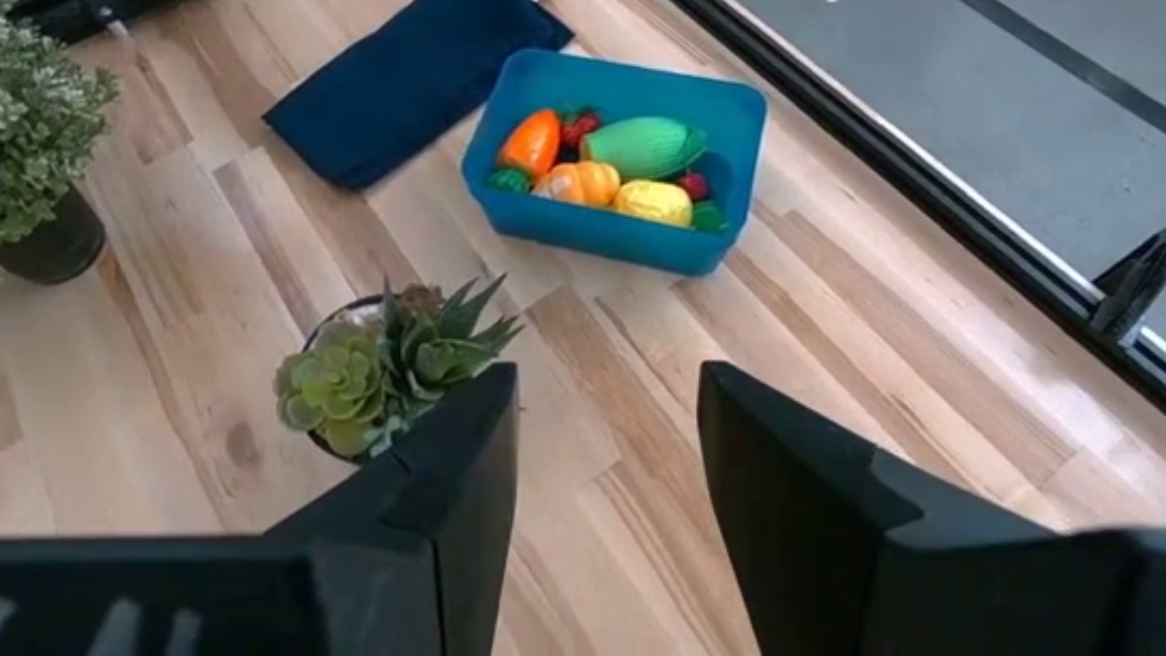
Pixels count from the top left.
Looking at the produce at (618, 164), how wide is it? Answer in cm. Best guess: 4.4 centimeters.
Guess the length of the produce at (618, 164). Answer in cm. I make the produce at (618, 164) about 9.1 centimeters.
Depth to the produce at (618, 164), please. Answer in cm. Close to 48.4 centimeters.
